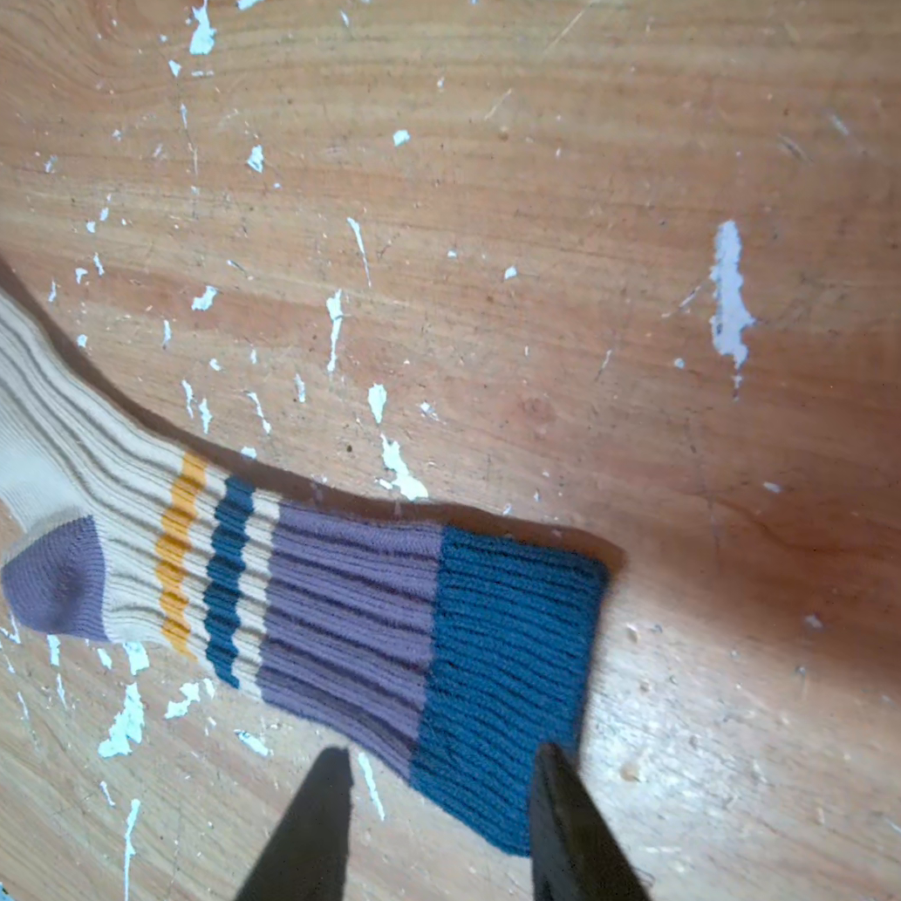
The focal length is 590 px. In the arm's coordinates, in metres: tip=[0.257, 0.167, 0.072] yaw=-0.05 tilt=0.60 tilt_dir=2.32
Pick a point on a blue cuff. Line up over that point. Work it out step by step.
Blue cuff: at (503, 650)
Going straight down, the gripper lands at: (539, 660)
Offset right in the image ≈ -0.011 m
Offset up in the image ≈ -0.002 m
Image right, in the arm's axes = (cos(yaw), sin(yaw)) = (cos(-0.05), sin(-0.05)) = (0.999, -0.050)
Image up, in the arm's axes = (-sin(yaw), cos(yaw)) = (0.050, 0.999)
Move = offset right * image right + offset up * image up = -0.011 * (0.999, -0.050) + (-0.002) * (0.050, 0.999) = (-0.011, -0.001) m
Goal = tip + move = (0.257, 0.167) + (-0.011, -0.001) = (0.246, 0.166) m
Distance to move = sqrt((-0.011)^2 + (-0.001)^2) = 0.011 m
Lined up before the move (within 0.02 m)? 0.011 < 0.02, so yes
